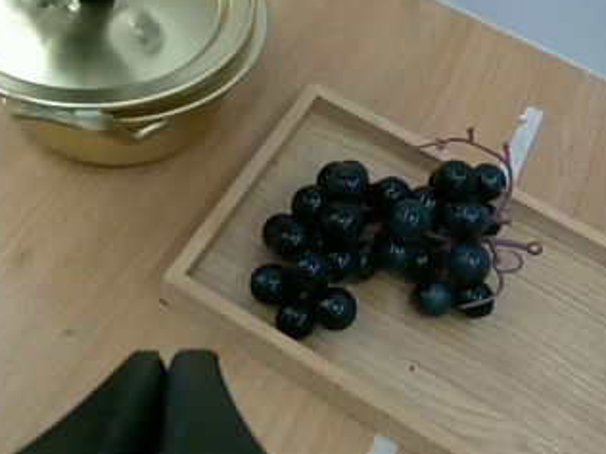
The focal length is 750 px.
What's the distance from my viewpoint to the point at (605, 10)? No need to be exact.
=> 49 centimetres
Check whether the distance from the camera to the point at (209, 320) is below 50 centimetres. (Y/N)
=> Y
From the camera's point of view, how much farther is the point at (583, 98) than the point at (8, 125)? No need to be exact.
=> 9 centimetres
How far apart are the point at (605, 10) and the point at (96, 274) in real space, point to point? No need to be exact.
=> 36 centimetres
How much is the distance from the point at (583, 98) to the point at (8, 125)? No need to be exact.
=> 37 centimetres
